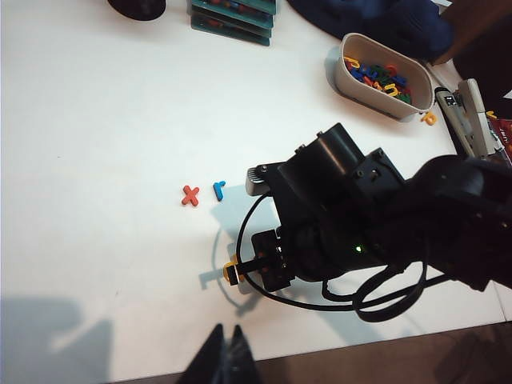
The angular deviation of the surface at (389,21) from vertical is 17 deg.
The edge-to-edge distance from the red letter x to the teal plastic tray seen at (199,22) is 27 cm.
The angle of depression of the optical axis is 59 deg.
